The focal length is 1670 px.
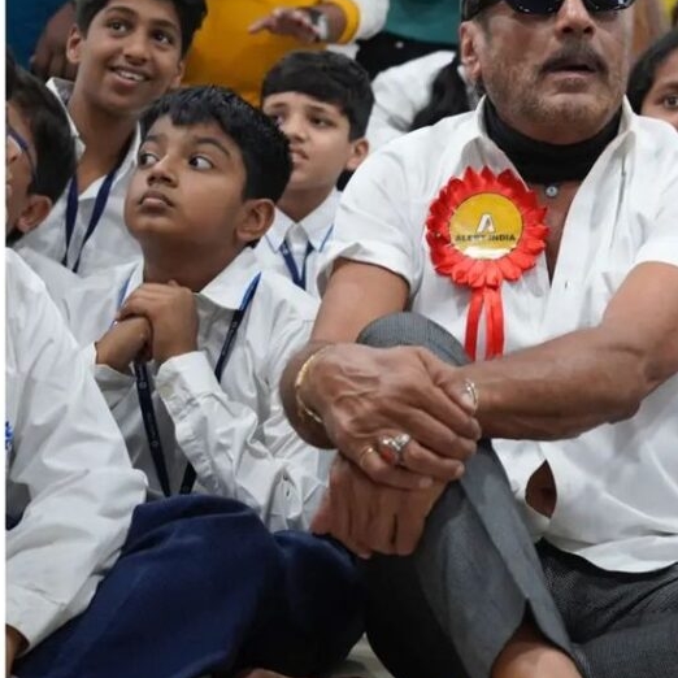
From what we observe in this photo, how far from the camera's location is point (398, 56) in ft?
9.39

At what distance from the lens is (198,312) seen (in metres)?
1.93

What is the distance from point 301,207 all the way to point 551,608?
3.95ft

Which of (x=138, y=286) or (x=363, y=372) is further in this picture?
(x=138, y=286)

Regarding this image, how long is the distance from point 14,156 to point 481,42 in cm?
51

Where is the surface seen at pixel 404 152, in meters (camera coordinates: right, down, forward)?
(0.07, -0.19, 1.71)

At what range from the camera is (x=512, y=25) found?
1632 mm

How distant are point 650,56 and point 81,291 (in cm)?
80

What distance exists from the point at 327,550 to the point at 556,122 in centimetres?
54

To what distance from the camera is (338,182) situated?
2.71 metres

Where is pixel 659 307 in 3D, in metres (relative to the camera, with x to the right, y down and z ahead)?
(0.29, -0.03, 1.51)

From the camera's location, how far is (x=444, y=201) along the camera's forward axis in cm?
164

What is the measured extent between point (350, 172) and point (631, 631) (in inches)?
50.8

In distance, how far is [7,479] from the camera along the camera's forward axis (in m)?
1.56

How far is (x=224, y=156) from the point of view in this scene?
2029 millimetres

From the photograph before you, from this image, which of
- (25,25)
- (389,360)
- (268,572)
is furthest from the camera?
(25,25)

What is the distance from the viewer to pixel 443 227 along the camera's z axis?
1.64 meters

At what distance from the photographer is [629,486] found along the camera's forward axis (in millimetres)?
1586

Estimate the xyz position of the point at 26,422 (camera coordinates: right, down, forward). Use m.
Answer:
(-0.28, 0.08, 1.55)

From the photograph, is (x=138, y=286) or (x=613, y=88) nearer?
(x=613, y=88)

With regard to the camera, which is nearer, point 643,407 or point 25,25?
point 643,407

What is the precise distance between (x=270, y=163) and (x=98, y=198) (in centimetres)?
22

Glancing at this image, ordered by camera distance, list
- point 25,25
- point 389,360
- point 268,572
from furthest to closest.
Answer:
point 25,25 → point 268,572 → point 389,360
